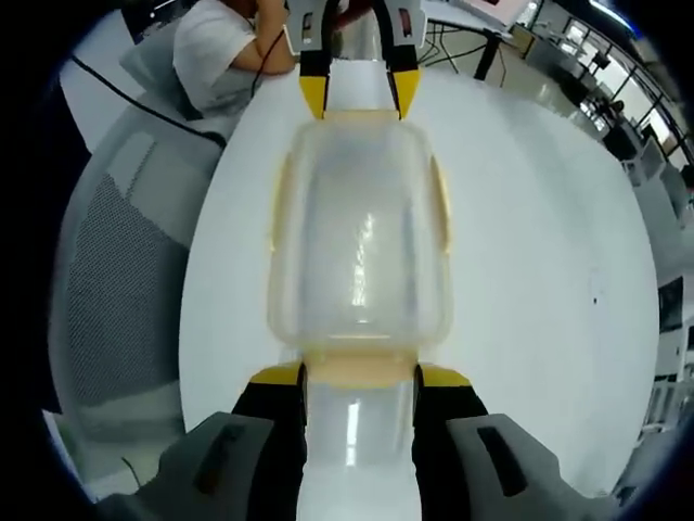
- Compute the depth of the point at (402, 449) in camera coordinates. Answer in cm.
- 17.7 cm
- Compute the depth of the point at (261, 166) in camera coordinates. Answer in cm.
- 26.4 cm
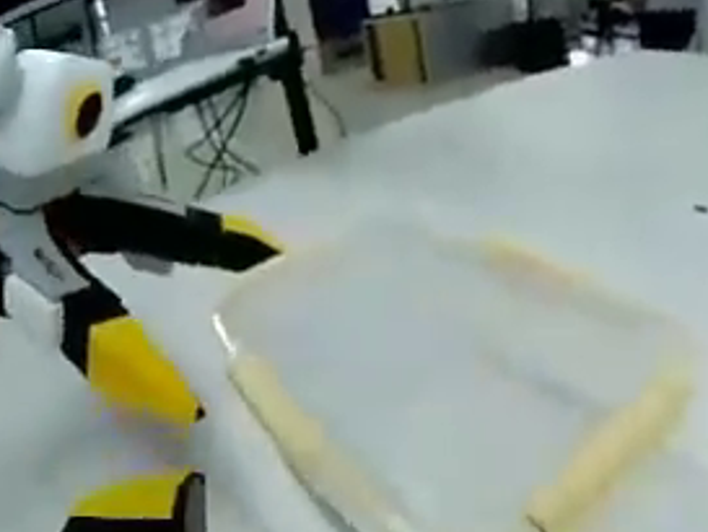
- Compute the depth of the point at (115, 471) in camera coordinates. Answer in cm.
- 27.0 cm
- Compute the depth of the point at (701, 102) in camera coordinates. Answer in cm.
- 56.1 cm
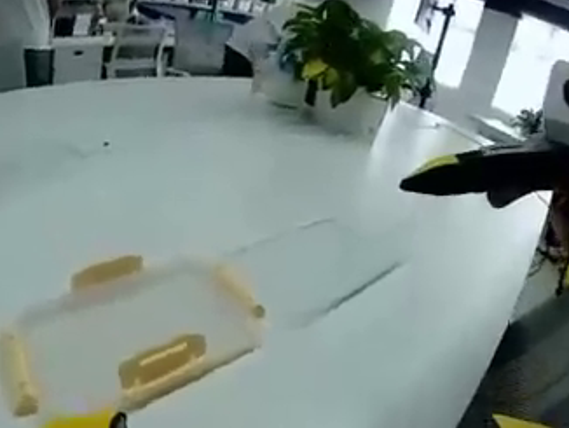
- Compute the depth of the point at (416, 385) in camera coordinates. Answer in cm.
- 25.6 cm
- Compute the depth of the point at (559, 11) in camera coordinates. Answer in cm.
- 363.1 cm
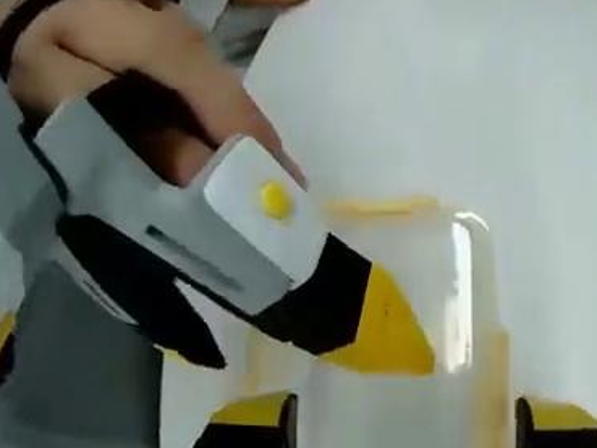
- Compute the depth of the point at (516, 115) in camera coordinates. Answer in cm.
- 22.7 cm
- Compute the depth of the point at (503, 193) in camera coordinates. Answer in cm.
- 20.6 cm
